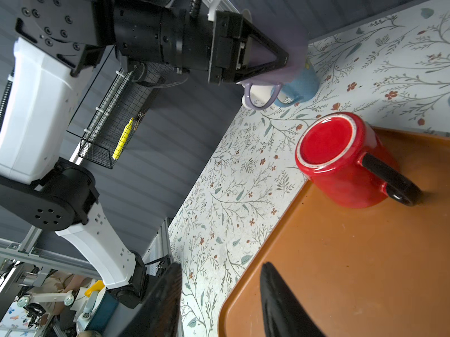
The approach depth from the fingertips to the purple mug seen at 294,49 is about 22.5 centimeters.
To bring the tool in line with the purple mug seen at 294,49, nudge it right.
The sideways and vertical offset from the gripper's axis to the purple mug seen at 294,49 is 9.9 centimeters right and 10.2 centimeters up.
